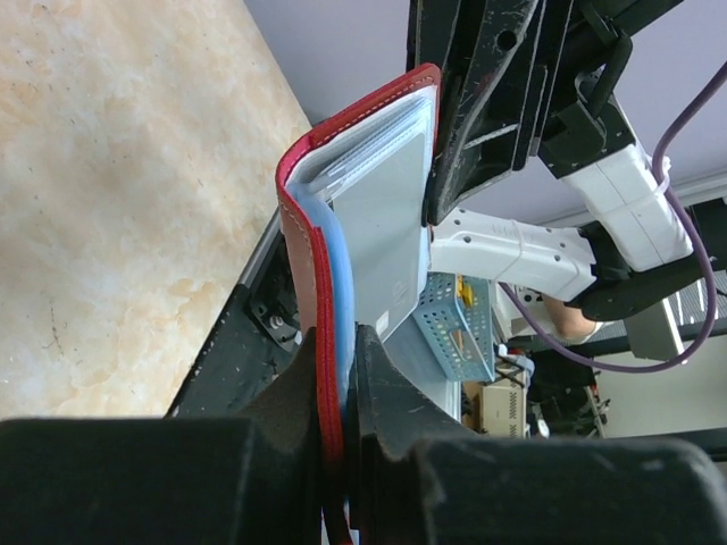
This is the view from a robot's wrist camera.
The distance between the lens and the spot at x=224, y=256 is 44 centimeters.
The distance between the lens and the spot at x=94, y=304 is 30 centimeters.
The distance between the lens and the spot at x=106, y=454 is 3 centimeters.
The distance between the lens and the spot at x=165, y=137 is 40 centimeters.
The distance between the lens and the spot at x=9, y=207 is 27 centimeters.
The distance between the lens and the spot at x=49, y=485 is 3 centimeters.
